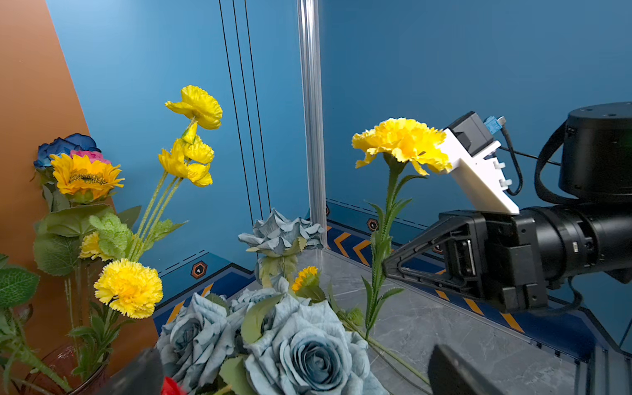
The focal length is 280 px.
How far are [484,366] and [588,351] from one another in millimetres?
220

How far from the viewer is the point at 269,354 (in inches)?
7.11

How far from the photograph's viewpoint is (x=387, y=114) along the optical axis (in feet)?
2.459

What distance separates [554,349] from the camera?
61.1cm

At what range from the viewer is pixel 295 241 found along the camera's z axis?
292 millimetres

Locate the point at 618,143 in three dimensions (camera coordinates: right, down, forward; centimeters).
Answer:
(21.3, -3.5, 21.4)

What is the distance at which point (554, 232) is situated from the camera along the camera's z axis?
0.230 metres

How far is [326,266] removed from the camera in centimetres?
88.4

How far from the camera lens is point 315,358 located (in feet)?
0.614

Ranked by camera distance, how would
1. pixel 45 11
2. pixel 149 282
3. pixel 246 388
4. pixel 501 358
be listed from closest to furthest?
pixel 246 388
pixel 149 282
pixel 45 11
pixel 501 358

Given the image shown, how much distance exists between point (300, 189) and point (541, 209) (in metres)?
0.746

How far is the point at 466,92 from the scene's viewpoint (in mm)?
620

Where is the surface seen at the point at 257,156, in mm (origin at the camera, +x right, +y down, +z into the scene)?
(-171, -108, 788)

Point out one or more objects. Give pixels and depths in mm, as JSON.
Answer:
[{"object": "yellow carnation", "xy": [404, 144], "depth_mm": 238}]

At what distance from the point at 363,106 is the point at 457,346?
589 mm

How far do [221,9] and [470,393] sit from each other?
0.757 meters

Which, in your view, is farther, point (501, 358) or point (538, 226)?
point (501, 358)

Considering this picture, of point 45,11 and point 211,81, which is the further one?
point 211,81
